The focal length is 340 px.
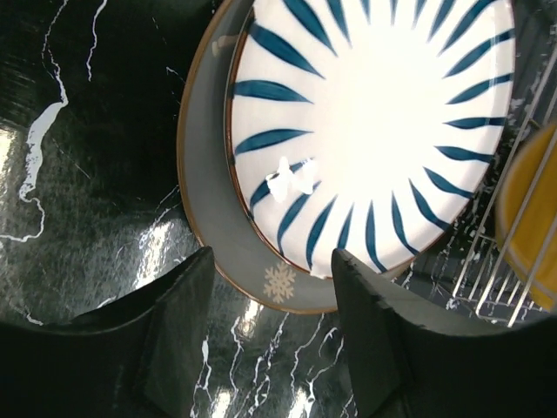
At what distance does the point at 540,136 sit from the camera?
10.91 inches

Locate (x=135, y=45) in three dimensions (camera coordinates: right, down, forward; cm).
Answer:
(-6.9, -7.9, 16.0)

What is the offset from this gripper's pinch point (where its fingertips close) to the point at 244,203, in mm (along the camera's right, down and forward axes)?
(-15, -24, 18)

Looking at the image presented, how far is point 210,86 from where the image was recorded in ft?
0.473

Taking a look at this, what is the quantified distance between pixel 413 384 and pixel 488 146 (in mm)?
230

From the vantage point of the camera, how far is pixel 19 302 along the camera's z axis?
166mm

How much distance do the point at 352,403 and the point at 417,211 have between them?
208mm

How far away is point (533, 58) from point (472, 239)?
0.180m

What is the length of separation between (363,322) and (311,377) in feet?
0.716

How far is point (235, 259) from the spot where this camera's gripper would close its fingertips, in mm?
39

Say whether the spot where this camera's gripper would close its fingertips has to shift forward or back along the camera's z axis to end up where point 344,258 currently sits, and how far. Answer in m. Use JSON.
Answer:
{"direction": "back", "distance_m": 0.020}

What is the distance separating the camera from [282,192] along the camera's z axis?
7.36 inches

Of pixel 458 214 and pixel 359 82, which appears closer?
pixel 359 82

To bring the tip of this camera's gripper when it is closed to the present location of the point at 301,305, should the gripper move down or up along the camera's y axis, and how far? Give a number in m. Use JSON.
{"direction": "down", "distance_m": 0.039}

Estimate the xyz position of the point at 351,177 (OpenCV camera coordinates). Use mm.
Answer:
(44, -21, 208)

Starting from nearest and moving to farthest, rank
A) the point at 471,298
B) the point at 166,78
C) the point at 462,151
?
1. the point at 166,78
2. the point at 462,151
3. the point at 471,298

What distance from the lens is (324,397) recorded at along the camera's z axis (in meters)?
0.303

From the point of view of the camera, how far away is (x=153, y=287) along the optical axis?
96mm

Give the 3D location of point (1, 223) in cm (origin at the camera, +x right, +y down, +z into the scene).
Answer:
(-12.8, 0.5, 15.4)

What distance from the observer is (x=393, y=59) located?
19.2 cm

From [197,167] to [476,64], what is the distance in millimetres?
192

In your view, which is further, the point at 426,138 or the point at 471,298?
the point at 471,298

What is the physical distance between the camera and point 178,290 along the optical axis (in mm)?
94

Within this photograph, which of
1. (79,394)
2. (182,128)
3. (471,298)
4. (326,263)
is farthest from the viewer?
(471,298)

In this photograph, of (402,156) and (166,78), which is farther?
(402,156)

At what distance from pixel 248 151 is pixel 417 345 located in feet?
0.414

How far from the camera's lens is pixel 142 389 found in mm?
68
